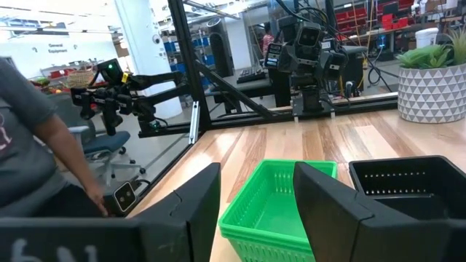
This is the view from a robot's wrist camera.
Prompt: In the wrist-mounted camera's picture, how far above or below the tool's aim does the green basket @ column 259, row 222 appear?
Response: 18.1 cm down

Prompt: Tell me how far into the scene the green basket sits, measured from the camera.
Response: approximately 33.2 cm

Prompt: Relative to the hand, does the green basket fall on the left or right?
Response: right

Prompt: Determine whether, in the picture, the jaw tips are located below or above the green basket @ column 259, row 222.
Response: above

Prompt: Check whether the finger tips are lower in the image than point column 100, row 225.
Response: no

